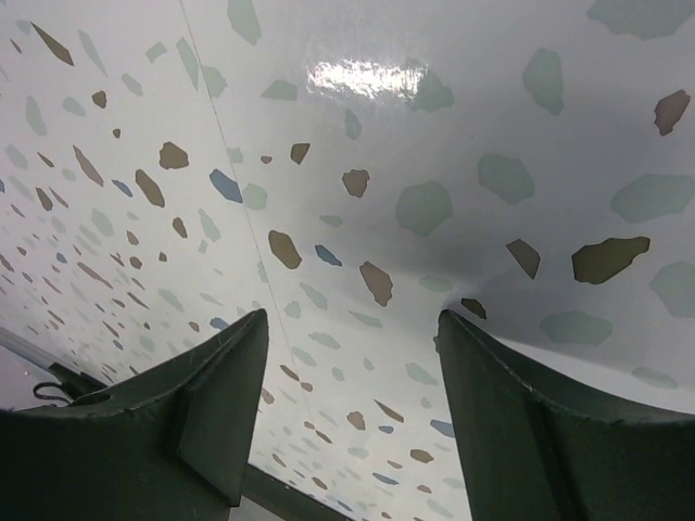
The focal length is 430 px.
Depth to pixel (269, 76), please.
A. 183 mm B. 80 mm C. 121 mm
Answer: C.
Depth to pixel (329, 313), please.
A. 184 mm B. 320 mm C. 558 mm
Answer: A.
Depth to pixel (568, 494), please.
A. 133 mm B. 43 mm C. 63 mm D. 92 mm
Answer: C.
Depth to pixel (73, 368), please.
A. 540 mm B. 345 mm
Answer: A.
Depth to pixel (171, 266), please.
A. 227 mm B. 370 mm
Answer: A.
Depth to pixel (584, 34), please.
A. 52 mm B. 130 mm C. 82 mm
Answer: C.
